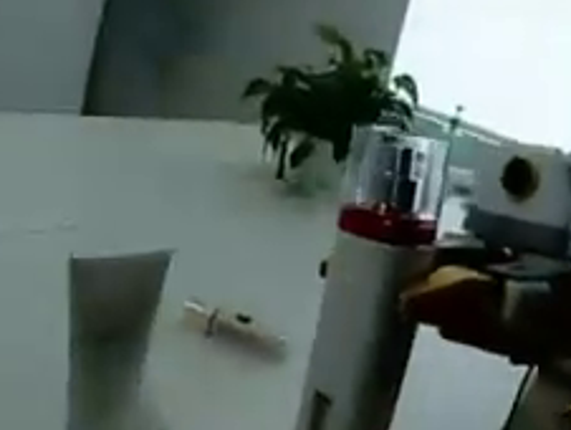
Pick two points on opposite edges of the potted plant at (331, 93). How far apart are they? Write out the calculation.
Actual size ~ 34.0 cm
Endpoints: (261, 132), (389, 61)
Size in pixels = sqrt((389 - 261)**2 + (132 - 61)**2) = 146 px
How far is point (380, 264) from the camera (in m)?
0.218
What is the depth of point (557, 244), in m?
0.266
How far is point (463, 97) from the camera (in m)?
2.414
